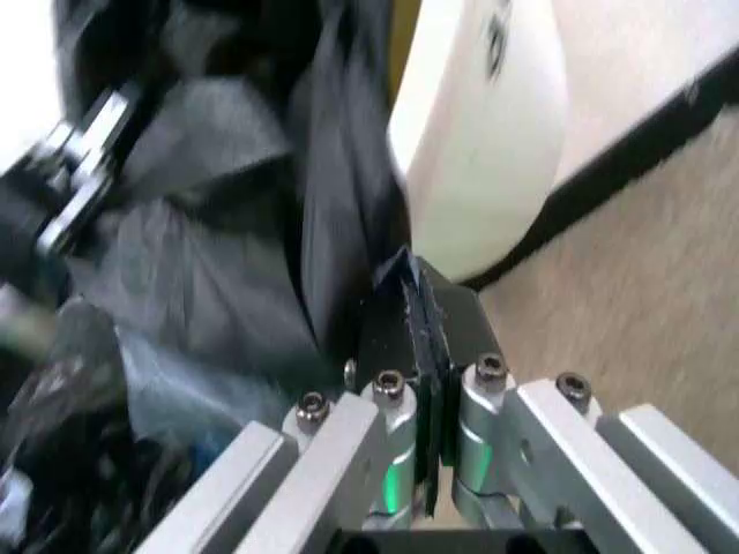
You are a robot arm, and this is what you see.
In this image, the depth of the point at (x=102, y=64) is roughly twenty-two centimetres.
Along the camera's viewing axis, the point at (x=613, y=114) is forty-four centimetres out.
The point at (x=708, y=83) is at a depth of forty-one centimetres.
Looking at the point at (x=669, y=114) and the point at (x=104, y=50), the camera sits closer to the point at (x=104, y=50).
